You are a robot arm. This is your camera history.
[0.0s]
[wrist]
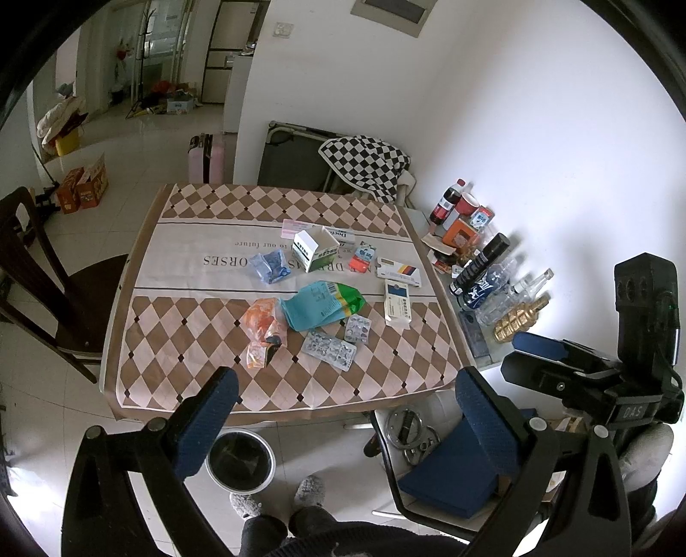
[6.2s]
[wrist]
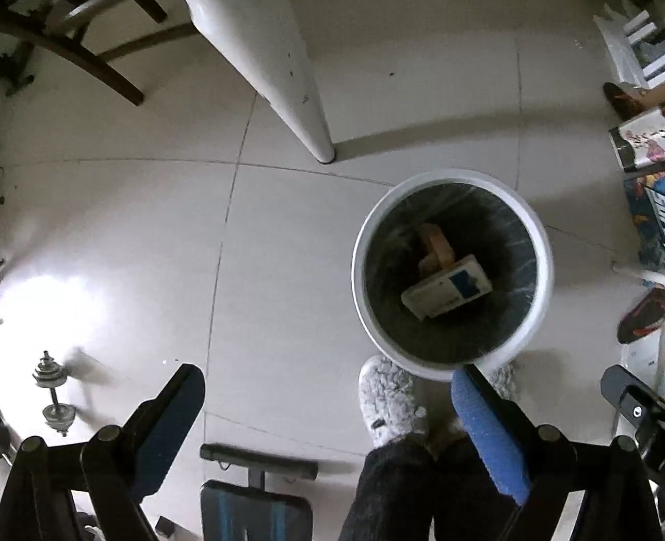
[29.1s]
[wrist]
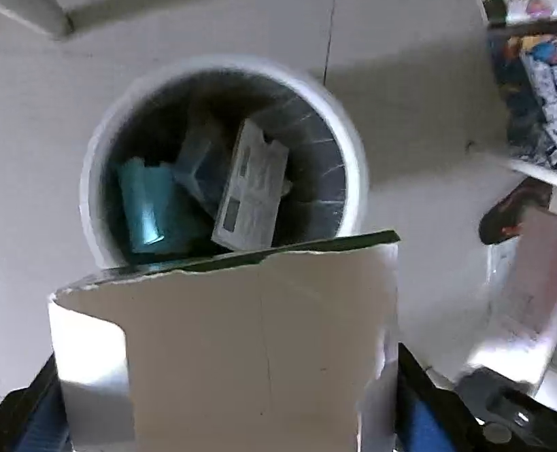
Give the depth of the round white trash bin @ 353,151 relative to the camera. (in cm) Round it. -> Around 36cm
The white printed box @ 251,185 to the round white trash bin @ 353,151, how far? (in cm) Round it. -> Around 12cm
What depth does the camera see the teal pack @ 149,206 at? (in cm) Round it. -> Around 36cm
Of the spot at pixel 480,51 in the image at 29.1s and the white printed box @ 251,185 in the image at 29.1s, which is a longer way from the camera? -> The spot at pixel 480,51 in the image at 29.1s
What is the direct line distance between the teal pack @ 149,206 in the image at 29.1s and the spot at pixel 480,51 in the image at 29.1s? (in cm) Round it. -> Around 69cm
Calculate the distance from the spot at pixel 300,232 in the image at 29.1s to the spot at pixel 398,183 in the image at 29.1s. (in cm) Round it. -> Around 33cm
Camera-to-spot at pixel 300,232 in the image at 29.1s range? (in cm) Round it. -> Around 45cm
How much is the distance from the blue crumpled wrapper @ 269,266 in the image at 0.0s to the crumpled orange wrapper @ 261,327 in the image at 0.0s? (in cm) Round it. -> Around 18cm
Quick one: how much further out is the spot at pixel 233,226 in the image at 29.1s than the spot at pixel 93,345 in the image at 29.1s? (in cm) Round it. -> Around 32cm
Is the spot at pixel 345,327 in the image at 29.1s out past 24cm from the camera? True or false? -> False
